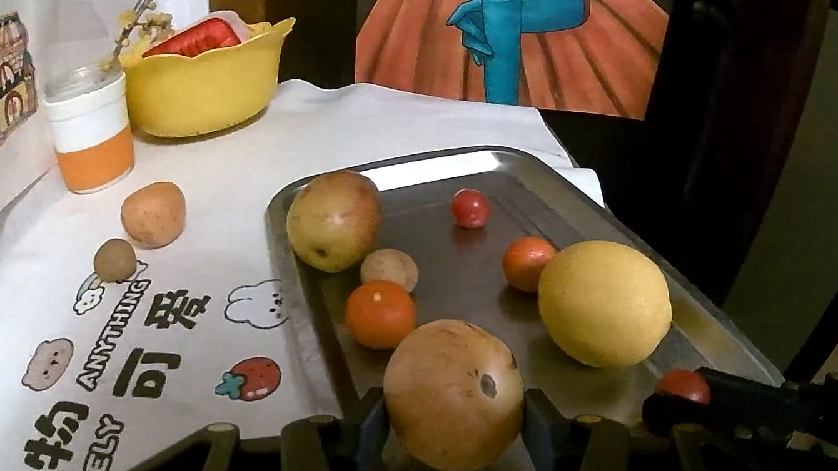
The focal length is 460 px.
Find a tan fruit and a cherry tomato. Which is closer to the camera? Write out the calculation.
Tan fruit: at (333, 218), depth ≈ 22.9 cm
Cherry tomato: at (469, 207), depth ≈ 28.6 cm
Compare the depths: 22.9 < 28.6
Closer: tan fruit
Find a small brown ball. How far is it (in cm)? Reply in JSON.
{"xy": [114, 263], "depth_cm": 22.2}
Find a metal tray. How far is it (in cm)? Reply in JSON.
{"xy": [462, 283], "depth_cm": 25.6}
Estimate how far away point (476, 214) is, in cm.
28.7
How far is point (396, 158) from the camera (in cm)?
34.0
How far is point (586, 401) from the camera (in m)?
0.196
